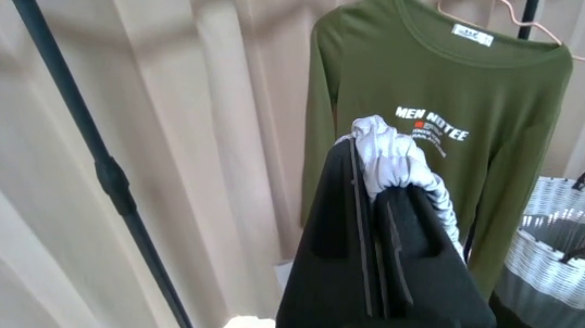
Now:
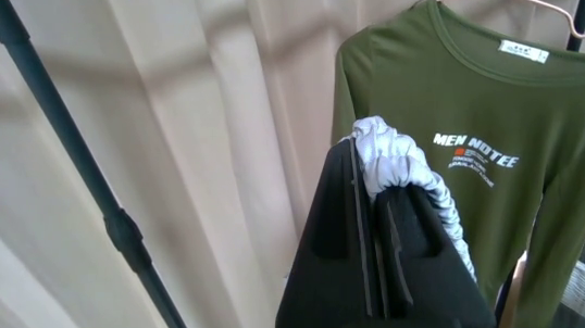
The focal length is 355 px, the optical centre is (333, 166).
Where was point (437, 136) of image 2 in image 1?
[399, 109]
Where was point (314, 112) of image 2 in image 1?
[291, 85]
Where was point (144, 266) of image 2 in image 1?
[129, 211]
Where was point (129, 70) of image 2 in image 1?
[120, 35]
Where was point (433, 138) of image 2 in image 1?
[395, 111]
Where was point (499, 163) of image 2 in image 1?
[451, 136]
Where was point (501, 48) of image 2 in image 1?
[454, 31]
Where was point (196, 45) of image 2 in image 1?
[183, 16]
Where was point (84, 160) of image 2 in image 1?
[79, 109]
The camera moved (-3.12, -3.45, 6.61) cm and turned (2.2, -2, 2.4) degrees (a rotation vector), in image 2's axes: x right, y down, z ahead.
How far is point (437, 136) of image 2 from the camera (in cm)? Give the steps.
In image 1: (399, 109)
Lens distortion: small
With the camera's turn undone = (399, 109) rotated by (-2.2, 2, -2.4) degrees = (409, 120)
Parallax in x = 409 − 437 = -28 px
Pixels from centre = 409 − 333 = 76 px
Depth = (focal length × move right − pixels from centre × move ahead) ÷ parallax = (355 × (-3.12) − 76 × 6.61) ÷ (-28) = (-1107.6 − 502.36) ÷ (-28) = -1609.96 ÷ (-28) = 57.5 cm
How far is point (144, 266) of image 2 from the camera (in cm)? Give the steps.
In image 1: (129, 211)
Lens distortion: small
With the camera's turn undone = (129, 211) rotated by (-2.2, 2, -2.4) degrees = (146, 232)
Parallax in y = 232 − 266 = -34 px
Pixels from centre = 232 − 166 = 66 px
Depth = (focal length × move down − pixels from centre × move ahead) ÷ parallax = (355 × (-3.45) − 66 × 6.61) ÷ (-34) = (-1224.75 − 436.26) ÷ (-34) = -1661.01 ÷ (-34) = 48.9 cm
